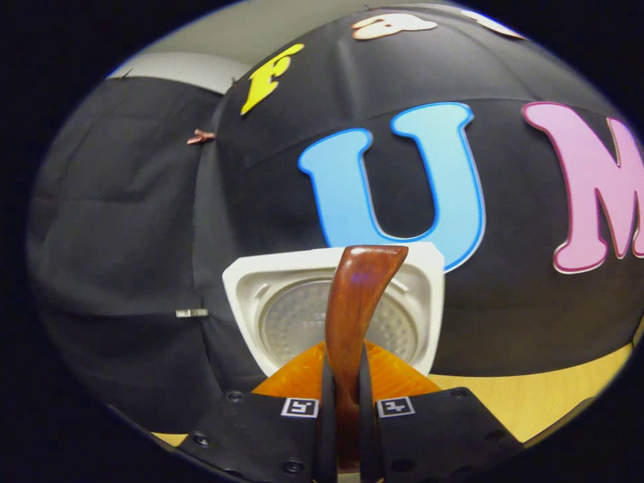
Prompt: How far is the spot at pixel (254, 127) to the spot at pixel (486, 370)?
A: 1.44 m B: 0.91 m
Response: B: 0.91 m

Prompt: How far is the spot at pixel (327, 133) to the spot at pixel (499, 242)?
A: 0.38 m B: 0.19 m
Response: A: 0.38 m

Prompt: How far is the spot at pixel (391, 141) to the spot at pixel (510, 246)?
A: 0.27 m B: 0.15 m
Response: A: 0.27 m

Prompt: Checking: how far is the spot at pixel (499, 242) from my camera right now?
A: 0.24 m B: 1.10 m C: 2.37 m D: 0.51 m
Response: A: 0.24 m

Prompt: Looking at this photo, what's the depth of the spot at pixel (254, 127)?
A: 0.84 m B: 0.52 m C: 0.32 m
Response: B: 0.52 m

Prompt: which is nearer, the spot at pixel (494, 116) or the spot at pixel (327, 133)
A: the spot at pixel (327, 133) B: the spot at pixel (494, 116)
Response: B: the spot at pixel (494, 116)

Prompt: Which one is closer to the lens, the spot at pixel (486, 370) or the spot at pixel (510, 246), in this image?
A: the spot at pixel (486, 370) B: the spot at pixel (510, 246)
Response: B: the spot at pixel (510, 246)

